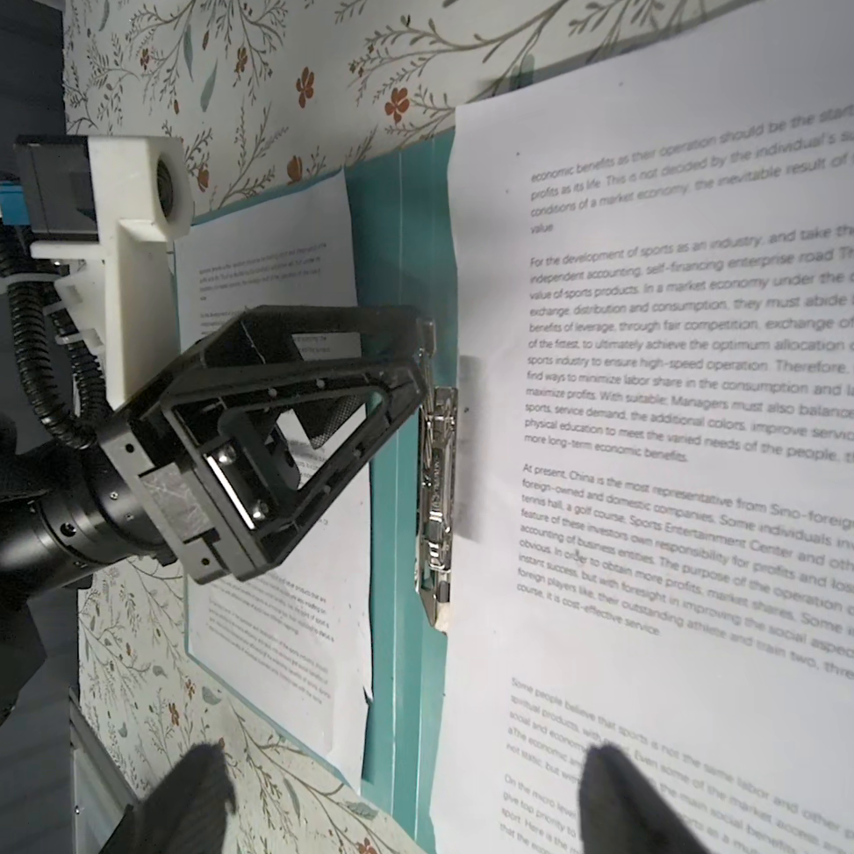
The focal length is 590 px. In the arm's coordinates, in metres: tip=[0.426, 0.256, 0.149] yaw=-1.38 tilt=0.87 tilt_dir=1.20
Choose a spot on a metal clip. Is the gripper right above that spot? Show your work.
Metal clip: at (436, 493)
Spot straight below the gripper: (695, 594)
Error right in the picture ≈ -0.109 m
Error up in the picture ≈ 0.021 m
Picture right, in the arm's axes = (cos(yaw), sin(yaw)) = (cos(-1.38), sin(-1.38)) = (0.190, -0.982)
Picture up, in the arm's axes = (-sin(yaw), cos(yaw)) = (0.982, 0.190)
Move = error right × picture right + error up × picture up = -0.109 × (0.190, -0.982) + 0.021 × (0.982, 0.190) = (0.000, 0.111) m
New position = tip + move = (0.426, 0.256) + (0.000, 0.111) = (0.426, 0.367) m
Distance to move = √(0.000² + 0.111²) = 0.111 m
Lined up (within 0.02 m)? 0.111 ≥ 0.02, so no
